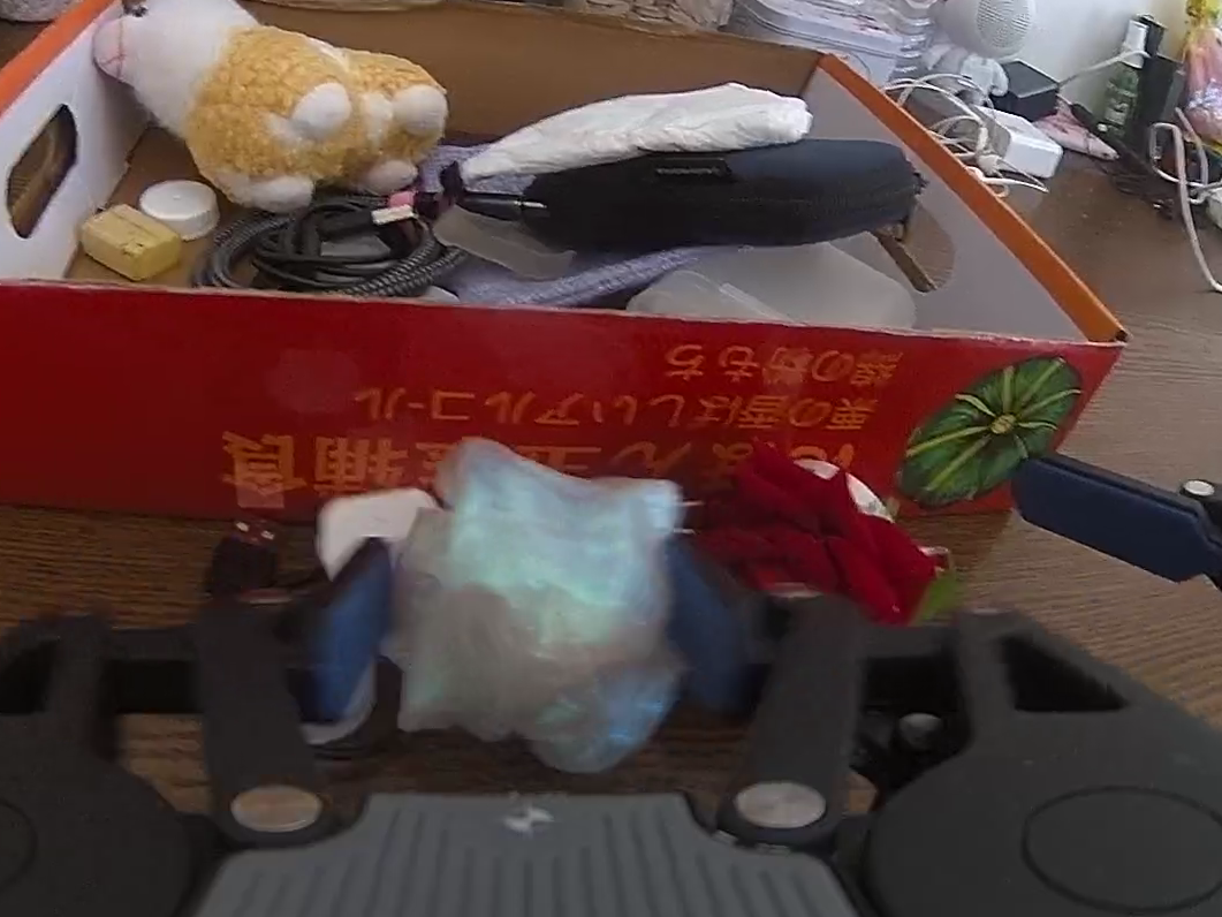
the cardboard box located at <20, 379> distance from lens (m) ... 0.158
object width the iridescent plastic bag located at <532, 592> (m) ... 0.042
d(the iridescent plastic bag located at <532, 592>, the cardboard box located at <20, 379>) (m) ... 0.116
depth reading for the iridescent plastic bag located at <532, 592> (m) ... 0.126
